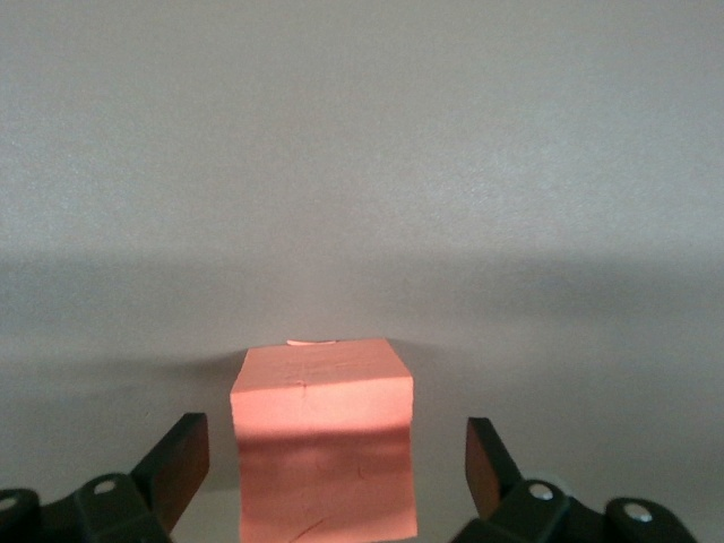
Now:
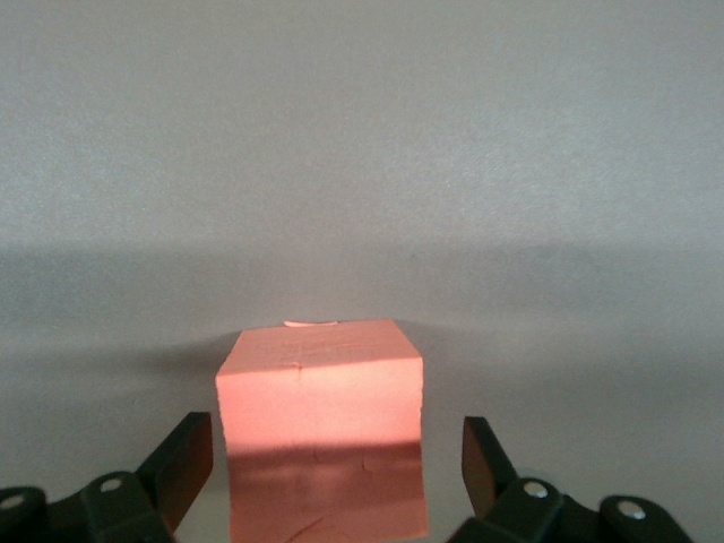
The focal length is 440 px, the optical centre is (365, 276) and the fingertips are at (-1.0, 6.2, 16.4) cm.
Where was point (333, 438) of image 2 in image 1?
[333, 448]
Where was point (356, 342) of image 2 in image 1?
[354, 361]
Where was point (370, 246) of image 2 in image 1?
[366, 269]
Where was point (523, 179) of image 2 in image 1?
[515, 195]
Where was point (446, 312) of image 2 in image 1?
[436, 331]
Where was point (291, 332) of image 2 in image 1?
[294, 350]
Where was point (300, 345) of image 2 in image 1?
[303, 364]
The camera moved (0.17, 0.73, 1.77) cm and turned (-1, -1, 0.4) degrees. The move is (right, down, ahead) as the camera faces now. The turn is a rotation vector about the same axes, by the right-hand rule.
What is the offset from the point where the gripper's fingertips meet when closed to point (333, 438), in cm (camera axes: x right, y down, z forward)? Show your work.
Same point in image 1: (333, 448)
Lens distortion: small
With the camera's turn undone = (333, 448) rotated by (1, 1, -0.4) degrees = (342, 439)
Shift in x = 342 - 333 = 9 px, too small to triangulate
Estimated depth ~ 12.7 cm
Right of the camera = (x - centre x) * depth / focal length = (333 - 365) * 12.7 / 440 = -0.9 cm
Down from the camera = (y - centre y) * depth / focal length = (438 - 276) * 12.7 / 440 = 4.7 cm
From the fingertips = (right, down, depth) - fingertips = (-0.9, 4.7, 12.7) - (-1.0, 6.2, 16.4) = (0.1, -1.5, -3.7) cm
Would closing now pinch that exact spot? no
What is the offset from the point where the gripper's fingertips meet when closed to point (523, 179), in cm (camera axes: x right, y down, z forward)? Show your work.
Same point in image 1: (515, 195)
Lens distortion: small
With the camera's turn undone = (515, 195) rotated by (1, 1, -0.4) degrees = (524, 185)
Shift in y = 185 - 179 = 6 px, too small to triangulate
Estimated depth ~ 18.6 cm
Right of the camera = (x - centre x) * depth / focal length = (523 - 365) * 18.6 / 440 = 6.7 cm
Down from the camera = (y - centre y) * depth / focal length = (179 - 276) * 18.6 / 440 = -4.1 cm
From the fingertips = (right, down, depth) - fingertips = (6.7, -4.1, 18.6) - (-1.0, 6.2, 16.4) = (7.7, -10.3, 2.2) cm
Would closing now pinch that exact spot? no
